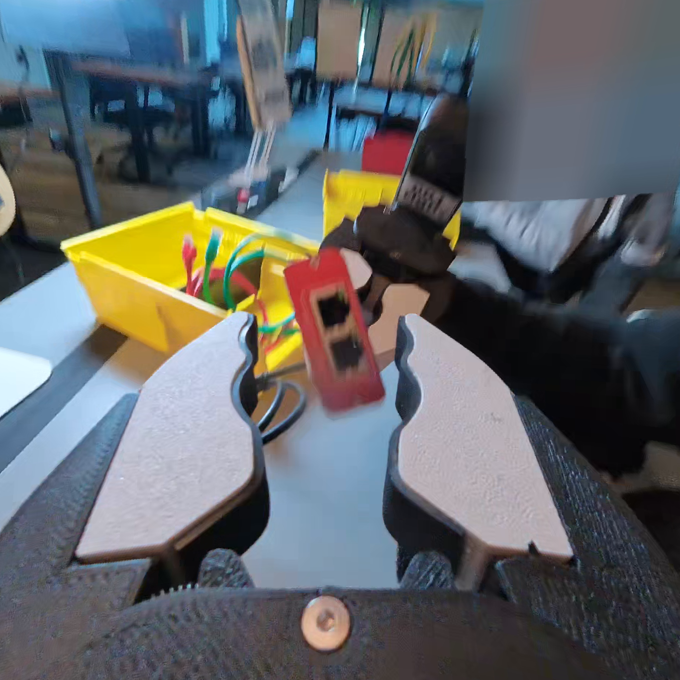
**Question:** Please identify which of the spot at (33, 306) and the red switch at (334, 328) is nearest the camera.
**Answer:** The red switch at (334, 328).

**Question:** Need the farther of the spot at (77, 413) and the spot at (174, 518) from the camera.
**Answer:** The spot at (77, 413).

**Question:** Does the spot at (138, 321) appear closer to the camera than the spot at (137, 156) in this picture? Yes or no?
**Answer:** Yes.

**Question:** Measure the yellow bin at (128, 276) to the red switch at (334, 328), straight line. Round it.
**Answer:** Approx. 37 cm.

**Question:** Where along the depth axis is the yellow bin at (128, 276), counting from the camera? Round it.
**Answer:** Approx. 43 cm.

